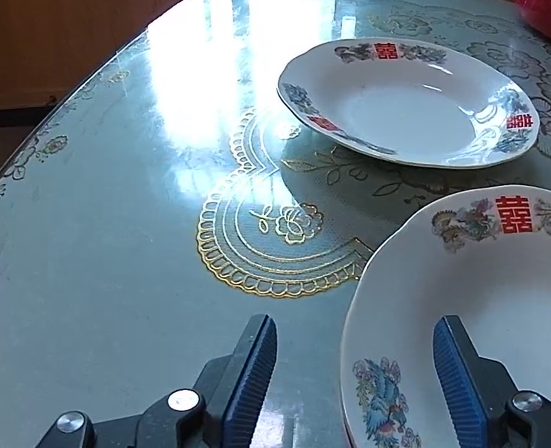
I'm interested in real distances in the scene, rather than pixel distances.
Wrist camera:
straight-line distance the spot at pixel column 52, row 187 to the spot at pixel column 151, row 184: 9 cm.
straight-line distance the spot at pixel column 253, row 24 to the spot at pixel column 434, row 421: 50 cm.
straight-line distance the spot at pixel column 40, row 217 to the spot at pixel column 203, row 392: 24 cm.
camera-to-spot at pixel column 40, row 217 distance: 26 cm.
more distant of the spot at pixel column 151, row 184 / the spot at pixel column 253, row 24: The spot at pixel column 253, row 24.
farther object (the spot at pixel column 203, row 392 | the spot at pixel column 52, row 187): The spot at pixel column 52, row 187.
